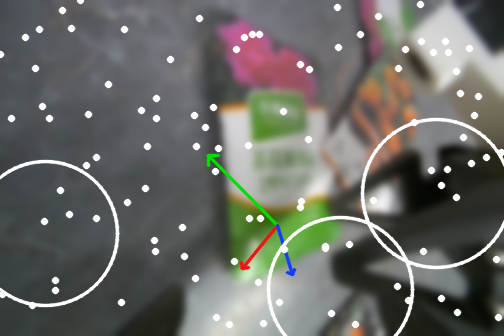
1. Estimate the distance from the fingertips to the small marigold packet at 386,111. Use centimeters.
Approx. 21.5 cm.
